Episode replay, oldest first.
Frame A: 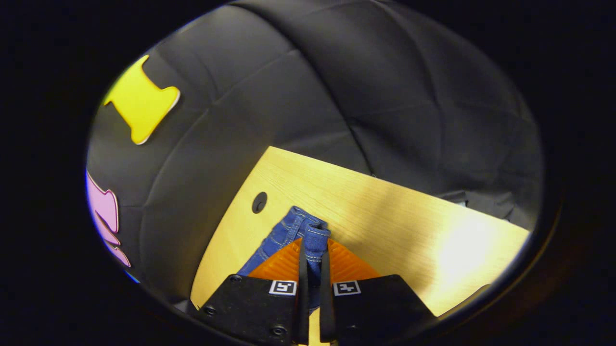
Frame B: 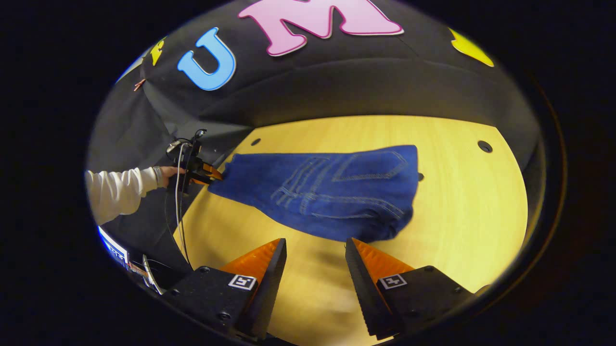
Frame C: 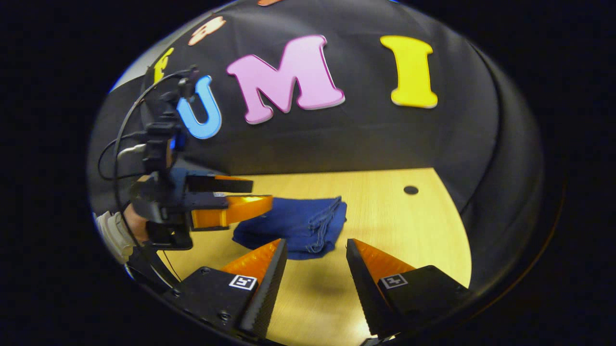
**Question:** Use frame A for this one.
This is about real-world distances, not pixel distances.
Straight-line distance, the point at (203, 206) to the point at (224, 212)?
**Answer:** 6.6cm

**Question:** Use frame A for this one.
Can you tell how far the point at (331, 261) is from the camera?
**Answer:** 10.1cm

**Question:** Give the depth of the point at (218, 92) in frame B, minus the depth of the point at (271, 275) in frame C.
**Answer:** 38.3cm

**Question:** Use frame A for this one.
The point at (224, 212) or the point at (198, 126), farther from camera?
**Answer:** The point at (224, 212)

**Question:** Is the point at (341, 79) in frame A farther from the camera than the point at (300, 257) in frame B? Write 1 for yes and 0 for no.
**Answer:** 1

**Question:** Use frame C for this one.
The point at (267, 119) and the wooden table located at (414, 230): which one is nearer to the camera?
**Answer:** The wooden table located at (414, 230)

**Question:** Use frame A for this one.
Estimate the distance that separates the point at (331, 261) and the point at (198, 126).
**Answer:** 36.1cm

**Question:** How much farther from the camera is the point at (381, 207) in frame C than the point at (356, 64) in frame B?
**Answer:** 14.3cm

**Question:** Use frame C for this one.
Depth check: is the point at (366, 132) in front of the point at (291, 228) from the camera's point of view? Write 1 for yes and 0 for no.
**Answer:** 0

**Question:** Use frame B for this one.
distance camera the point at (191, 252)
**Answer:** 37.0cm

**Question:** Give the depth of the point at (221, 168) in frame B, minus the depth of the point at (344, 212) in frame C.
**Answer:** 21.4cm

